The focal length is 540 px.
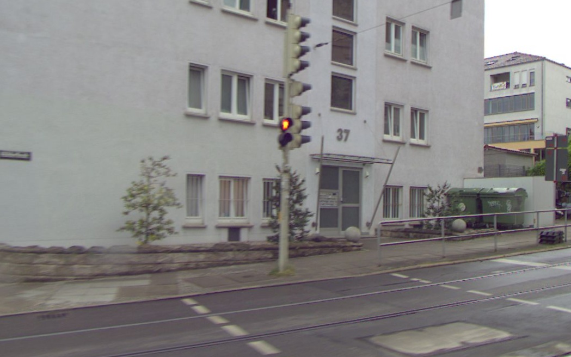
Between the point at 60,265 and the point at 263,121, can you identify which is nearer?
the point at 60,265

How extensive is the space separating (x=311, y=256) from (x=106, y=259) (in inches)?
177

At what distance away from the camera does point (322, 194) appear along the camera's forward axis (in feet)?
54.3

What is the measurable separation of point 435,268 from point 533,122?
61473 millimetres

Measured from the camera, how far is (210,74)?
1399cm

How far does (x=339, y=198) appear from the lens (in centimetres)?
1695

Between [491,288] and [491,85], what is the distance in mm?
67200

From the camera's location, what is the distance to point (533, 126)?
65.9m

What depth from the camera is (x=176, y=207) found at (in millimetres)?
13343

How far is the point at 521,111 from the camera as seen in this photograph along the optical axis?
6707 cm

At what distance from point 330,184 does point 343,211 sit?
4.95 feet

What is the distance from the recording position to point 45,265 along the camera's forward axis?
32.6 ft

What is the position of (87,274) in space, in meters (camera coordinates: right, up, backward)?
(-3.74, -1.73, -10.00)

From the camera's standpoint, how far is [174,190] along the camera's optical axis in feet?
43.8

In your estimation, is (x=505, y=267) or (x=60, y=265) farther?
(x=505, y=267)

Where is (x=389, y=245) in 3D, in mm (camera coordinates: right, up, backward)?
(2719, -1703, -14189)

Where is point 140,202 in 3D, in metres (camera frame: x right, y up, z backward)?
(-3.19, -0.50, -11.66)

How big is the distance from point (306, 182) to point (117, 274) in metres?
7.26

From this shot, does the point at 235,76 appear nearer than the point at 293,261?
No

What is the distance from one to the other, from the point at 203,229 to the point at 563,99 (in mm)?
69547

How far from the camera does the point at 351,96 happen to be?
17502 mm

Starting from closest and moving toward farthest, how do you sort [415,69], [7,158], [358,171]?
[7,158] < [358,171] < [415,69]

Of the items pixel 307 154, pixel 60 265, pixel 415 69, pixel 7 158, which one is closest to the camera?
pixel 60 265
